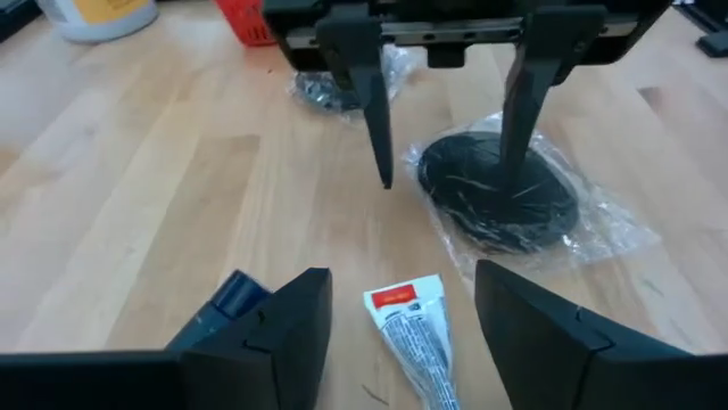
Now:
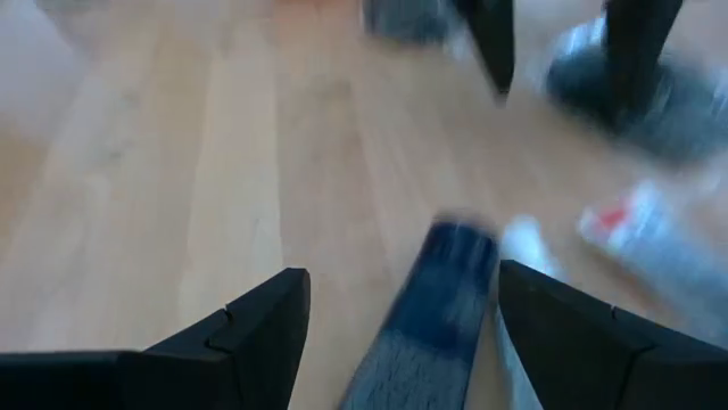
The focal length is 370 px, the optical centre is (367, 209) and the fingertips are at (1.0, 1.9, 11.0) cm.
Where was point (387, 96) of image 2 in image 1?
[283, 156]
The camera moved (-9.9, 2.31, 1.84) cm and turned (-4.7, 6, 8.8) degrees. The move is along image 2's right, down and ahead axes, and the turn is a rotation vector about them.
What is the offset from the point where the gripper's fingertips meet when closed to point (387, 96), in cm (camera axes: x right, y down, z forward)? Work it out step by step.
Same point in image 1: (283, 156)
Lens distortion: small
With the camera's turn undone = (283, 156) rotated by (4.7, -6, -8.8) degrees = (230, 140)
Disparity in x = 230 - 387 = -157 px
Pixels from centre = 230 - 367 = -137 px
Depth = (focal length * move right - pixels from centre * move ahead) / disparity = (370 * (-9.9) - (-137) * 1.84) / (-157) = (-3663 - (-252.08)) / (-157) = -3410.92 / (-157) = 21.7 cm
Right of the camera = (x - centre x) * depth / focal length = (387 - 367) * 21.7 / 370 = 1.2 cm
Down from the camera = (y - centre y) * depth / focal length = (96 - 209) * 21.7 / 370 = -6.6 cm
Offset = (right, down, depth) - fingertips = (1.2, -6.6, 21.7) - (1.0, 1.9, 11.0) = (0.2, -8.5, 10.7) cm
Would closing now pinch that exact spot? no
